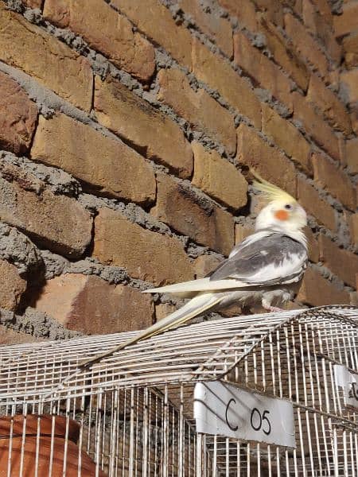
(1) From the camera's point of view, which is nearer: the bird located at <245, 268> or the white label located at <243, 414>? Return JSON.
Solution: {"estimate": "white label"}
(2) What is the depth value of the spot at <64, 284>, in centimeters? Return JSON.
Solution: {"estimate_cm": 121.5}
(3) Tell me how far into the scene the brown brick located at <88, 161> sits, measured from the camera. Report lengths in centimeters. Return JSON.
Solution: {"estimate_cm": 128.2}
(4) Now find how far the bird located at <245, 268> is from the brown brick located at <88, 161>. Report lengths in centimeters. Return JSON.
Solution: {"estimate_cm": 23.9}
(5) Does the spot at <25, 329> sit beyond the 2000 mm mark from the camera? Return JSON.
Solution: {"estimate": false}
